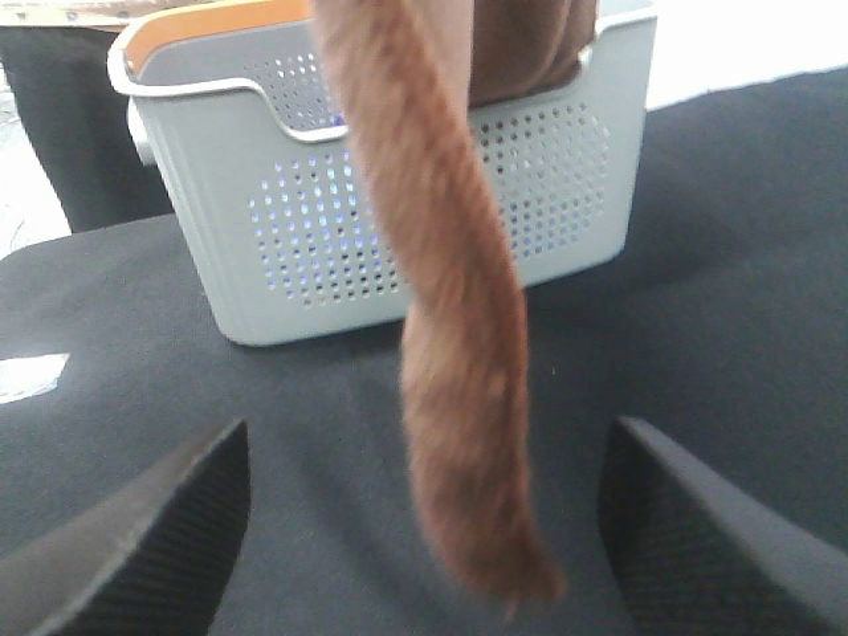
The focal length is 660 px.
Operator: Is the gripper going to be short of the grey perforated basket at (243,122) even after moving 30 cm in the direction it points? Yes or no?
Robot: no
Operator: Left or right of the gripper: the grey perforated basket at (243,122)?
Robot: I'm going with left.
